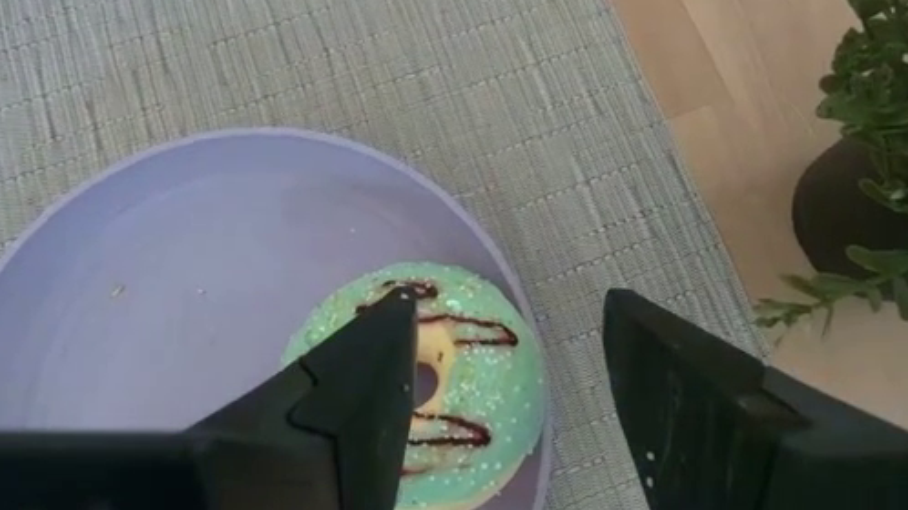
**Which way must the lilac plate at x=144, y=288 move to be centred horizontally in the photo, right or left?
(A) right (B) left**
A

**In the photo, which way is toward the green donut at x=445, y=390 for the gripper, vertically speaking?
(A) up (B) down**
B

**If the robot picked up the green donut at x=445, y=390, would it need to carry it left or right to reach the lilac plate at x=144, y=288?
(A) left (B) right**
A

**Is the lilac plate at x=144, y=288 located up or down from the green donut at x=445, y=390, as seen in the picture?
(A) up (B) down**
A

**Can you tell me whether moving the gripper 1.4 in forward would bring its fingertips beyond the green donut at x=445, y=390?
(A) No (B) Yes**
A

